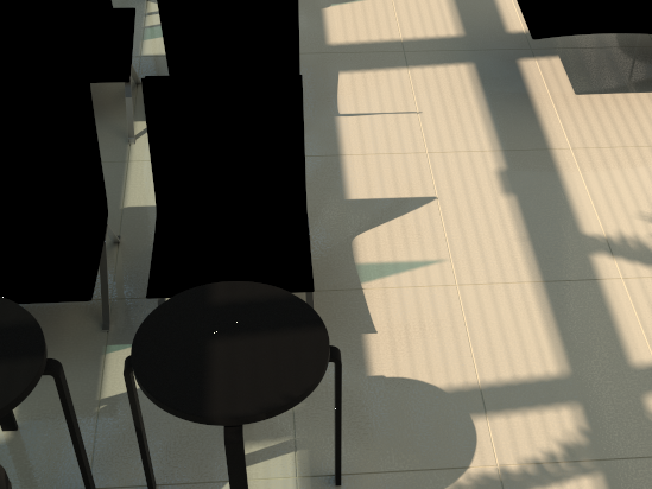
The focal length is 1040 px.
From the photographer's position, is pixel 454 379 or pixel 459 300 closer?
pixel 454 379

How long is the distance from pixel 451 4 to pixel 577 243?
8.62ft

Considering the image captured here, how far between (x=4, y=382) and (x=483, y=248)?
8.56ft

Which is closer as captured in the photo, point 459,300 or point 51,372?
point 51,372

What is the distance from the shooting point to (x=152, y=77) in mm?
4774

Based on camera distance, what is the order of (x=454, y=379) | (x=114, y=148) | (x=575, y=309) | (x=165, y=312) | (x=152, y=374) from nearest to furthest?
(x=152, y=374), (x=165, y=312), (x=454, y=379), (x=575, y=309), (x=114, y=148)

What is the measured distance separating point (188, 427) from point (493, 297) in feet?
5.26

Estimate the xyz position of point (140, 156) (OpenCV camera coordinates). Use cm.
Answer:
(-101, -47, 587)

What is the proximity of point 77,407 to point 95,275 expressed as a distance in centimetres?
58

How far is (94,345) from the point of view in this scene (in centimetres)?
469

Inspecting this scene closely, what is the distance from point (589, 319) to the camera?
15.8ft

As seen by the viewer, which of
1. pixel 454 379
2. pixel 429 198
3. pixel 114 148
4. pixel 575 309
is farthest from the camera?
pixel 114 148

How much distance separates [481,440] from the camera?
423 cm

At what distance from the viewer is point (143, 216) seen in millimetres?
5442

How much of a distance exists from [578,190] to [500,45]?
5.21 feet

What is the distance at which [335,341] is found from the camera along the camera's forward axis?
4.71 metres

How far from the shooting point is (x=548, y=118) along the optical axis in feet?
20.3

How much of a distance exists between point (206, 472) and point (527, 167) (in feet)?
8.77

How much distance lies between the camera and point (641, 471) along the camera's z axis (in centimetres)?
409

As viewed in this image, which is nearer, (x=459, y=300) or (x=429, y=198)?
(x=459, y=300)

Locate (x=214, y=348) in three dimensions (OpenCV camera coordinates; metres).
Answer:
(-0.38, 0.36, 3.57)

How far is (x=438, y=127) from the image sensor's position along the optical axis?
6.10 m

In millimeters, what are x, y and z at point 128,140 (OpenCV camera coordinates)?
(-1090, -560, 5974)
